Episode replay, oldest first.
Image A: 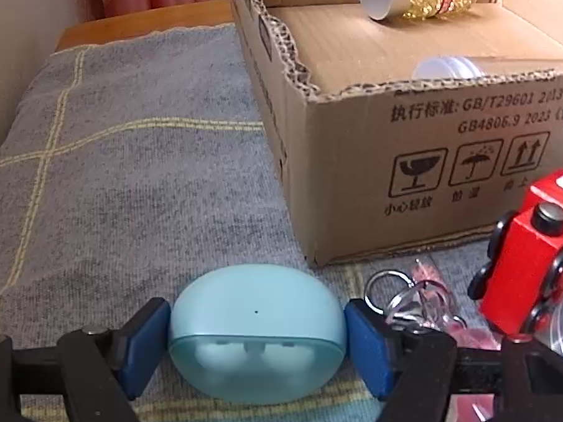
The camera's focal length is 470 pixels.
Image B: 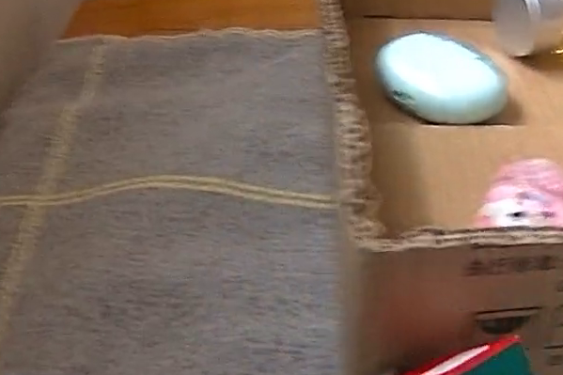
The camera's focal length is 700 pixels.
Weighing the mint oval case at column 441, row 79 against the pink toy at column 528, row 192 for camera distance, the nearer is the pink toy.
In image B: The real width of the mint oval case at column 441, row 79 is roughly 2.2 inches.
